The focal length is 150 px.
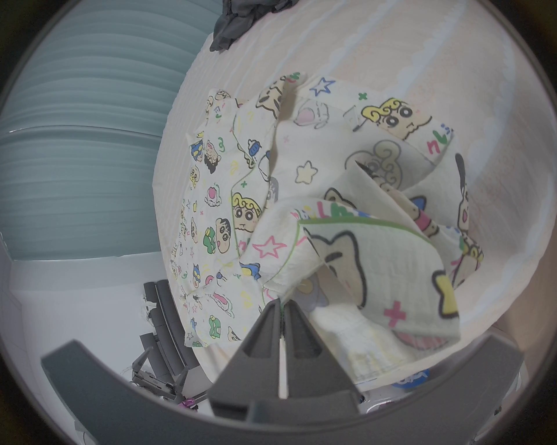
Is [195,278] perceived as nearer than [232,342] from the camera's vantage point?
No

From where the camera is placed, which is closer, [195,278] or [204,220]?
[204,220]

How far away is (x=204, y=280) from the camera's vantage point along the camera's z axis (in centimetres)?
27.0

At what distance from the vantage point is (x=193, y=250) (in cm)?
30.6

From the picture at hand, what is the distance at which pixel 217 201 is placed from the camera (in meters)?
0.224

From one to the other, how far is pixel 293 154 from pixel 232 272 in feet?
0.487

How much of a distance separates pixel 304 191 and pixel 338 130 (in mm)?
57

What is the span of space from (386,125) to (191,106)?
0.587m

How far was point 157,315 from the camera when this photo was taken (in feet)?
4.363

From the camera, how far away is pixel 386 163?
83 millimetres

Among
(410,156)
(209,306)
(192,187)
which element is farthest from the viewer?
(192,187)

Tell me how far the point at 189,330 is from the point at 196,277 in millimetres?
196

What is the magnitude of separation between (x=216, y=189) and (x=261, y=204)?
105 mm

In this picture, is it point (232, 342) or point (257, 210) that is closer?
point (257, 210)

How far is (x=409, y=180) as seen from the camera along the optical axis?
0.243 feet

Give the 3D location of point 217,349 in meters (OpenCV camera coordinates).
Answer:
(-0.141, 0.294, 0.269)

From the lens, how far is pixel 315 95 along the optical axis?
0.114 metres

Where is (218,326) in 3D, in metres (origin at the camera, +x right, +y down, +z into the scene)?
(-0.105, 0.184, 0.222)

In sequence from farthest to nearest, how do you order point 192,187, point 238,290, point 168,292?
point 168,292 > point 192,187 > point 238,290

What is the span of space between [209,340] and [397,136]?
1.306 ft

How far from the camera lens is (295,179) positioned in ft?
0.441

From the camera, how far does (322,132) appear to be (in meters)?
0.106

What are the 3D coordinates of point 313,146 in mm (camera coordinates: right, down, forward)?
(29, -64, 115)
